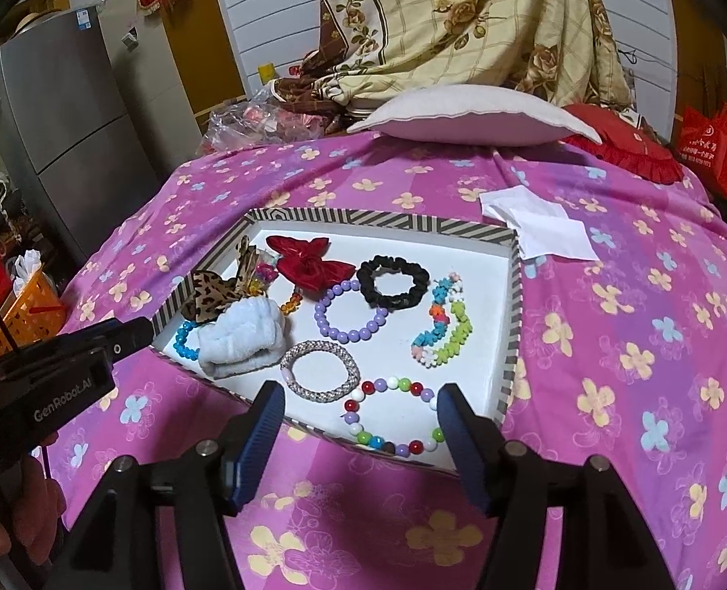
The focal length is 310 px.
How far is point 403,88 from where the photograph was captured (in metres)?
0.692

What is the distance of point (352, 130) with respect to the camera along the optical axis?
0.438 metres

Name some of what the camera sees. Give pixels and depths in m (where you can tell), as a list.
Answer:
- silver band (319, 369)
- red bow (307, 262): 0.303 m
- black scrunchie (394, 279): 0.294 m
- white fluffy band (242, 336)
- multicolour bracelet (397, 416)
- striped-rim white tray (513, 307): 0.221 m

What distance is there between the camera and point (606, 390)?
0.175m

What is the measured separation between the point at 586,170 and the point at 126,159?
5.308ft

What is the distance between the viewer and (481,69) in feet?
1.887

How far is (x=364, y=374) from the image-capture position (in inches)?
8.97

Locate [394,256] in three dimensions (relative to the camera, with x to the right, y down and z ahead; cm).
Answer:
(3.2, -4.1, 31.7)

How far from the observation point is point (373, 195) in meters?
0.420

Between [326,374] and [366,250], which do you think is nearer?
[326,374]

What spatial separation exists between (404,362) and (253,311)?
4.99 inches

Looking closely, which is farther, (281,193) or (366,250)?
(281,193)

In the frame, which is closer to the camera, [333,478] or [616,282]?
[333,478]

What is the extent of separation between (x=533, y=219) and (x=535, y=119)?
21.8 cm

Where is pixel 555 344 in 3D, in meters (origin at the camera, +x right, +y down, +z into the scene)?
(0.153, 0.038, 0.207)

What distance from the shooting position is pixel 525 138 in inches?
16.72

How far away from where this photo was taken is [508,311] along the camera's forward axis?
0.232 m

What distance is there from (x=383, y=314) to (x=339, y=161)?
363mm
